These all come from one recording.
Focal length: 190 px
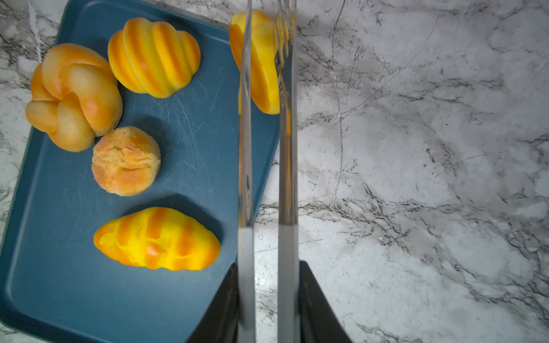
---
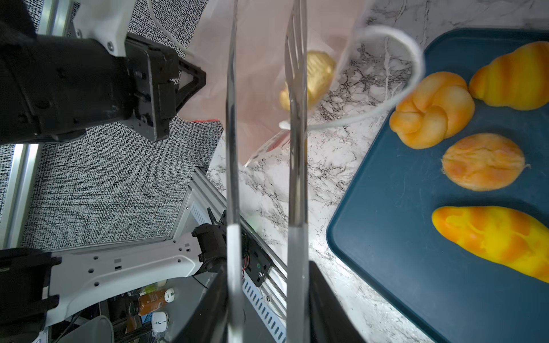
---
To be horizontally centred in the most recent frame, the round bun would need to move left.
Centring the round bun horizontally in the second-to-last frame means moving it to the right.
